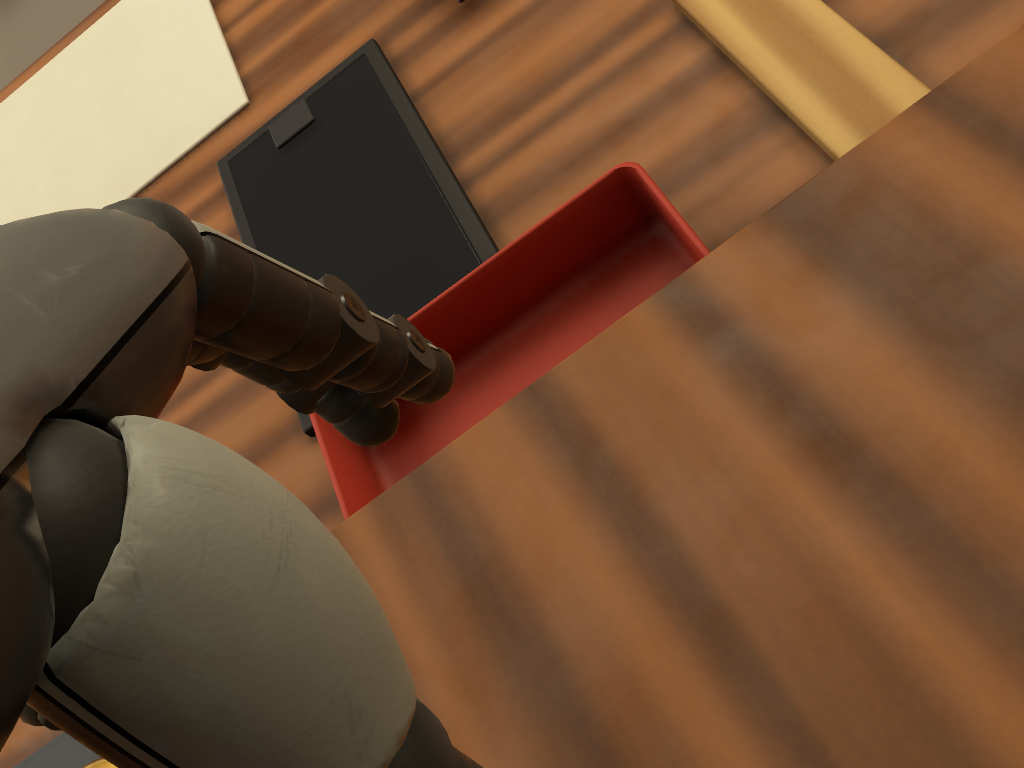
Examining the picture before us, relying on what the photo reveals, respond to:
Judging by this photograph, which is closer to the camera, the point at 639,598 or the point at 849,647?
the point at 849,647

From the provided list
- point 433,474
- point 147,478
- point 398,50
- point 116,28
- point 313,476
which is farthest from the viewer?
point 116,28

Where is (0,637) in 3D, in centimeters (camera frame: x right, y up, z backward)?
(-3.2, -1.6, -6.1)

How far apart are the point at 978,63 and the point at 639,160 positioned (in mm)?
168

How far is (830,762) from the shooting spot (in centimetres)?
24.5

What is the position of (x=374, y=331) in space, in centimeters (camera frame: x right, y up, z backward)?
(-2.2, 0.8, -15.3)

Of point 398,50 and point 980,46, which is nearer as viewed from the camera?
point 980,46

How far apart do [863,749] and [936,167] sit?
185mm

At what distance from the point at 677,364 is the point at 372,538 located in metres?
0.123

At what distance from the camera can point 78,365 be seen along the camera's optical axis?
0.080 m

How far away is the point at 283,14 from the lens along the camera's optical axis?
686mm

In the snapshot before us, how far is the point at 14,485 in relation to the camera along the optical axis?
67mm

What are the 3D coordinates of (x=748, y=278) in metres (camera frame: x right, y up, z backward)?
(0.080, 0.036, -0.328)

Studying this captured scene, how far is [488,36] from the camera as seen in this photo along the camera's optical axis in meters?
0.565

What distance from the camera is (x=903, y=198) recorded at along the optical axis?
317 mm

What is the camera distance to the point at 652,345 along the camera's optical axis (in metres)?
0.332

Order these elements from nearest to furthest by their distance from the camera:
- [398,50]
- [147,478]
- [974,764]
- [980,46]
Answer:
[147,478] < [974,764] < [980,46] < [398,50]

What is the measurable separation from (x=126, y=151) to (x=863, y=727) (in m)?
0.633

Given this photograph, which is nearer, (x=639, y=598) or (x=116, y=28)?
(x=639, y=598)

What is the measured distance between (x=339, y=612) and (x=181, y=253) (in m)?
0.048

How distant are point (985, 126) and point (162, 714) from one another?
321 millimetres

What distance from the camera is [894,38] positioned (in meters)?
0.428

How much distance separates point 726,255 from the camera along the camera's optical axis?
33.7cm
